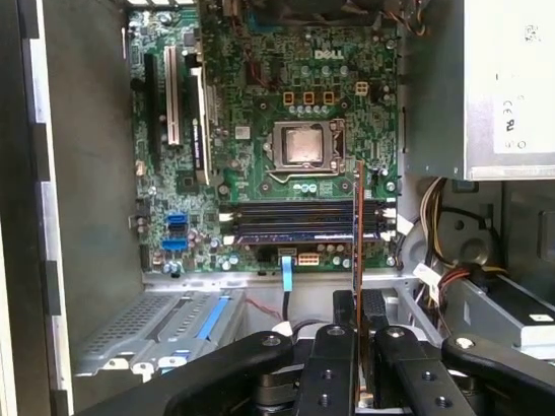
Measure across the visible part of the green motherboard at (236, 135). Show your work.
Actual size ≈ 24.4 cm
Endpoints: (134, 137), (397, 132)
Size in the image = √((397 - 134)² + (137 - 132)²) = 263 px
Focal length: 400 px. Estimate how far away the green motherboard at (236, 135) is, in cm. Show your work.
Depth = focal length × actual size / size in the image = 400 × 24.4 / 263 = 37.1 cm
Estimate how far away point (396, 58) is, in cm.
37.2
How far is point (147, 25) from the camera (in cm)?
36.0
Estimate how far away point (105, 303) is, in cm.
31.5
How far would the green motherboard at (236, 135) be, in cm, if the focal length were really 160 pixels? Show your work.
Depth = focal length × actual size / size in the image = 160 × 24.4 / 263 = 14.8 cm
